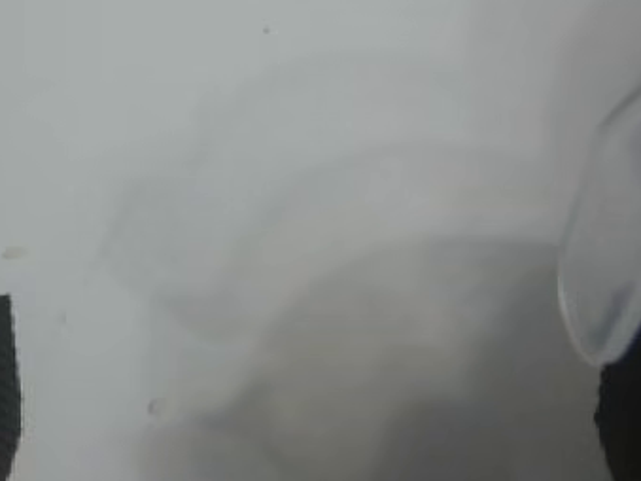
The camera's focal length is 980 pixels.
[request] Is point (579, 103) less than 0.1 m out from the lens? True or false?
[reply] False
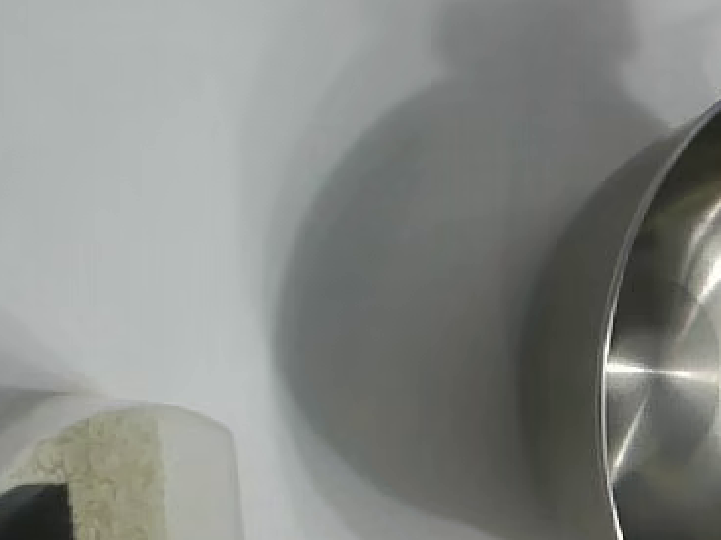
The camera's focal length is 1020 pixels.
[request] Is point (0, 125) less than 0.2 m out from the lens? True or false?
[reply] False
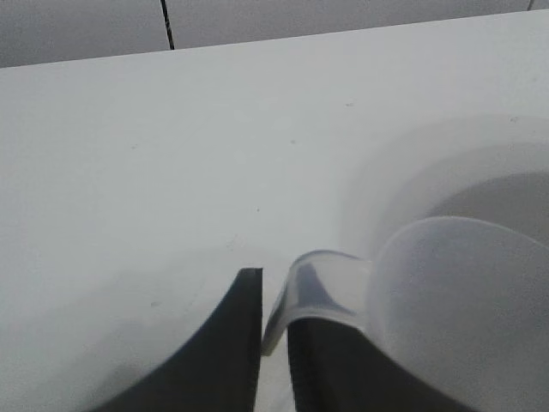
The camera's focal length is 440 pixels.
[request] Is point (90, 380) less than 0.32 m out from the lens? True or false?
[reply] True
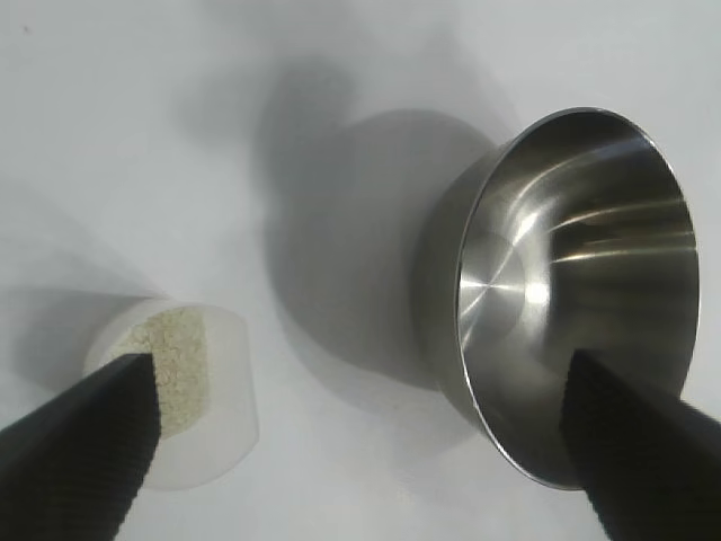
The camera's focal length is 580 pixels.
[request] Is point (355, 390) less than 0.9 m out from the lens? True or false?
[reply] True
